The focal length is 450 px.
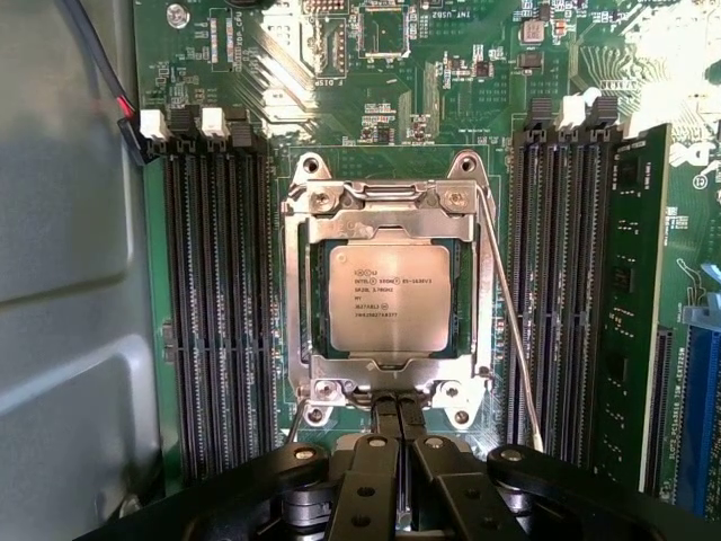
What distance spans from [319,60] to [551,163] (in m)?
0.09

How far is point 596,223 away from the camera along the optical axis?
0.16m

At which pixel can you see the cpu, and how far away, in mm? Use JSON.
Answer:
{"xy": [390, 295], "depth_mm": 157}

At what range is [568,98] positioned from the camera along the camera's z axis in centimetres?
13.6

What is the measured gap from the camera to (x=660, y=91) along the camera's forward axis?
0.499ft

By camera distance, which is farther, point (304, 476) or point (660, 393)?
point (660, 393)

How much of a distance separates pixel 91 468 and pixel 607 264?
18.4cm

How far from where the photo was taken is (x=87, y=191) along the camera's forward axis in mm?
136

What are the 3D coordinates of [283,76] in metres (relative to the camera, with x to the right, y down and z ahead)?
(-0.027, -0.071, 0.156)

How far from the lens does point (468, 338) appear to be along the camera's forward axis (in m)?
0.16

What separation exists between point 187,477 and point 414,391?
98 millimetres

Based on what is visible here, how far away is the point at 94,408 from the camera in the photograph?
14.1cm

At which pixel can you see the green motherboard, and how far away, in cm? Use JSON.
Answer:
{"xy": [339, 91], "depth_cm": 15.6}

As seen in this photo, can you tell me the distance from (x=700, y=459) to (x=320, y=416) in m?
0.14

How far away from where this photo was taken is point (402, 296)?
15.6cm

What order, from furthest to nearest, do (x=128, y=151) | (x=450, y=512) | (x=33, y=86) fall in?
(x=128, y=151), (x=33, y=86), (x=450, y=512)

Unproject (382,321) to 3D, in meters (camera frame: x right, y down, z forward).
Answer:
(0.008, 0.016, 0.158)

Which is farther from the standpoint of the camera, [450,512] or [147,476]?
[147,476]

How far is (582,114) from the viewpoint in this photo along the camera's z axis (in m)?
0.14
